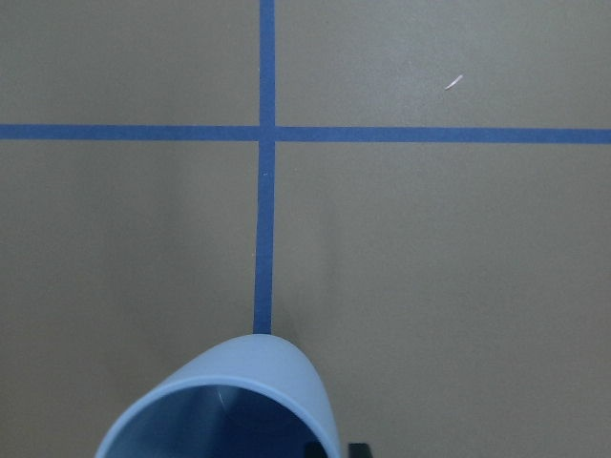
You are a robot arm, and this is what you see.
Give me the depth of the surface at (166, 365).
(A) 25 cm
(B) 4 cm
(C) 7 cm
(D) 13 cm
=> A
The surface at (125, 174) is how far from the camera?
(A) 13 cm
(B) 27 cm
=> B
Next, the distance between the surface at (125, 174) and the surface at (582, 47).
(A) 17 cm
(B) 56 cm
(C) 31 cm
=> C
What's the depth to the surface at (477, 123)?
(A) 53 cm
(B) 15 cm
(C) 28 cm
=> C
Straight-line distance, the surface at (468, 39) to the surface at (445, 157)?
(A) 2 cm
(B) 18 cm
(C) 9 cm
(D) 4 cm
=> C
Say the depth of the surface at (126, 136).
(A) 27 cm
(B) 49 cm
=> A
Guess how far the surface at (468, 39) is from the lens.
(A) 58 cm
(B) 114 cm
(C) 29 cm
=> C
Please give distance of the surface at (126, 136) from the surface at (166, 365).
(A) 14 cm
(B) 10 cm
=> A
